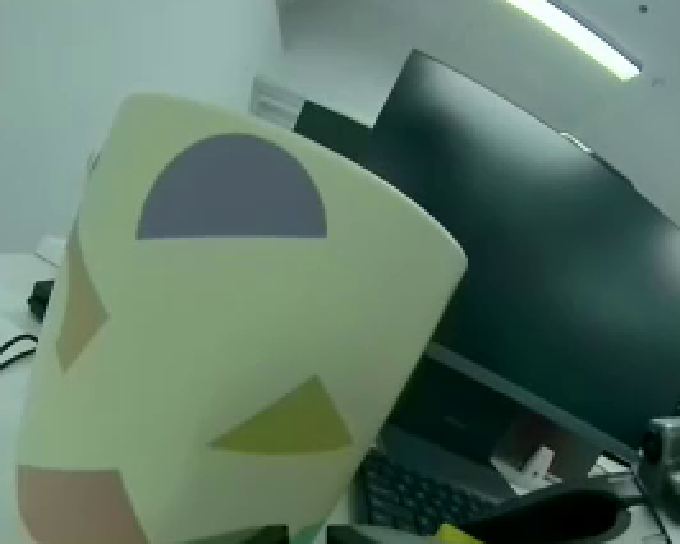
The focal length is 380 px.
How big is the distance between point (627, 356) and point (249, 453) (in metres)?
0.509

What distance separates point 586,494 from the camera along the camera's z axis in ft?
0.570

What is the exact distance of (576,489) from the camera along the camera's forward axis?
17.8 centimetres

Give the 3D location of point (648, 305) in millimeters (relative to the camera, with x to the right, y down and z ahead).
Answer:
(399, 30, 436)

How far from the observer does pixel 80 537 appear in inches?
3.97

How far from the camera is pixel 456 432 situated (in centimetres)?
48.3

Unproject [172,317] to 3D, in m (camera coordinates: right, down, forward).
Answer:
(-0.047, 0.012, 0.101)

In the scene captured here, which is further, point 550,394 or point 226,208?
point 550,394

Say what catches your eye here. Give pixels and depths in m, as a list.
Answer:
- container (221, 330): 0.102 m

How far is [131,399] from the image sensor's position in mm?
101

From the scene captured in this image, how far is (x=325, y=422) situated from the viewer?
119mm

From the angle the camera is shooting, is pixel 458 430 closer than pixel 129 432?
No

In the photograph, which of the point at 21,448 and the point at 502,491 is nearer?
the point at 21,448

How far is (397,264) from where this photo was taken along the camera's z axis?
11.8 centimetres

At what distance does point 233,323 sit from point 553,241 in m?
0.429

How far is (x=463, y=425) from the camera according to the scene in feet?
1.589

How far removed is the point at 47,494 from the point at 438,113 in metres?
0.470

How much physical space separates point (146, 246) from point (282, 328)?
4.6 cm
